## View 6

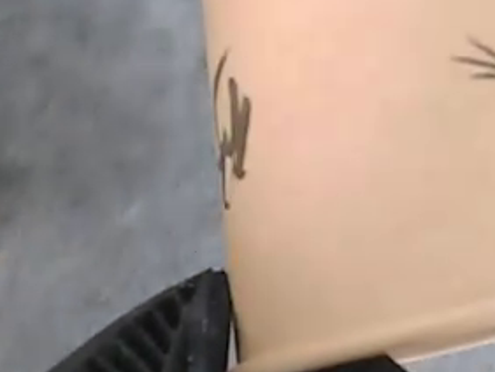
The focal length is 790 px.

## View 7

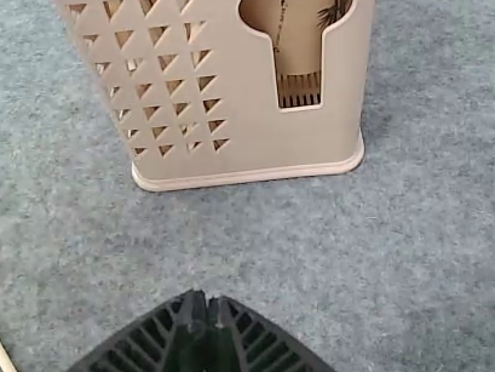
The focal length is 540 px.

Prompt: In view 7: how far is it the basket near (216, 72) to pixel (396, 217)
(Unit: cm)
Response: roughly 12.8 cm

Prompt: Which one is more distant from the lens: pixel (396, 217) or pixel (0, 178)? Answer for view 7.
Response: Farther: pixel (0, 178)

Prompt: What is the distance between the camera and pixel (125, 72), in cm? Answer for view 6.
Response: Close to 25.1 cm.

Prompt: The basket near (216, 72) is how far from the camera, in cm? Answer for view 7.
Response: 26.7 cm, roughly.

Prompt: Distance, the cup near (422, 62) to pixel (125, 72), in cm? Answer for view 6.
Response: Close to 15.5 cm.

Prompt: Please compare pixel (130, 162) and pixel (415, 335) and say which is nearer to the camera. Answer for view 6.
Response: Pixel (415, 335), by the look of it.

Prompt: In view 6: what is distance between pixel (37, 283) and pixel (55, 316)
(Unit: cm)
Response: Roughly 1.2 cm in a straight line.

